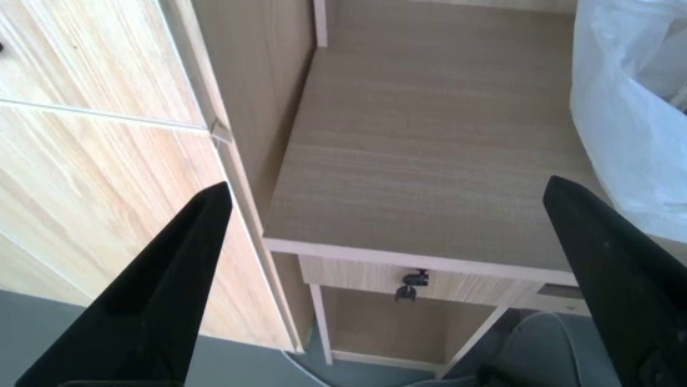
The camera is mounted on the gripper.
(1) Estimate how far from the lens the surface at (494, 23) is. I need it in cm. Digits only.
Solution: 66.0
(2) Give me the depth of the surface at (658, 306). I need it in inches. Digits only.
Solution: 3.2
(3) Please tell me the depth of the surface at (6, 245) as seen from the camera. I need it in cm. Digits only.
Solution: 76.4
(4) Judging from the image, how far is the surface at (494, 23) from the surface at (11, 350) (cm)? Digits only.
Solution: 139.1
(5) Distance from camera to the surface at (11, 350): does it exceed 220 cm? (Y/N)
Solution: N.
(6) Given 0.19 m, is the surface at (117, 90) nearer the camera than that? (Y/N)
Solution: N.
